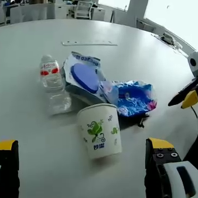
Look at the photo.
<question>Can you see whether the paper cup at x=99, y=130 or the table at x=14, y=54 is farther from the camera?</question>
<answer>The table</answer>
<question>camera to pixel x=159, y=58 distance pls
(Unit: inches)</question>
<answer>24.6 in</answer>
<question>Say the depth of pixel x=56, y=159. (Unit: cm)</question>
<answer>16.6 cm</answer>
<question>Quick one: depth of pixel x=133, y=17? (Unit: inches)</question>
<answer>52.9 in</answer>
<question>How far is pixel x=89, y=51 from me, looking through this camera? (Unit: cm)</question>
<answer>43.4 cm</answer>
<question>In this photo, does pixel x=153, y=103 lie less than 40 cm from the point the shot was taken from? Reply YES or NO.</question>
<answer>YES</answer>
